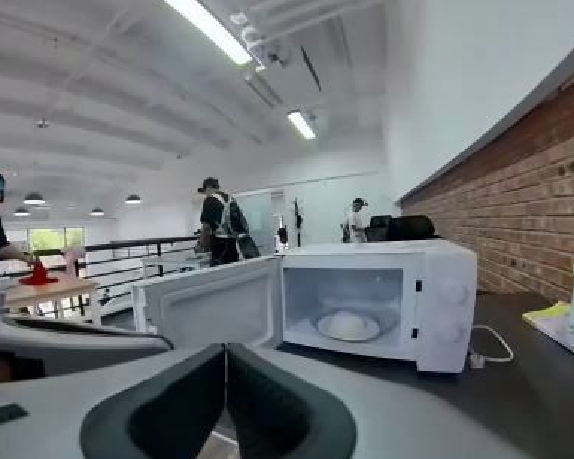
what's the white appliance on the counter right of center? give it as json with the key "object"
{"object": "microwave"}

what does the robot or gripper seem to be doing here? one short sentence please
it seems to be putting something into the microwave or taking it out.

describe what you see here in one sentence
a gripper is in front of an open white microwave with a plate inside, in a bright room with a brick wall on the right and a few people in the background.

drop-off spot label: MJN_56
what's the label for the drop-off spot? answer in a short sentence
the drop-off spot label is MJN_56.

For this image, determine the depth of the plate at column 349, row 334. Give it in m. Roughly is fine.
0.5 m from the camera.

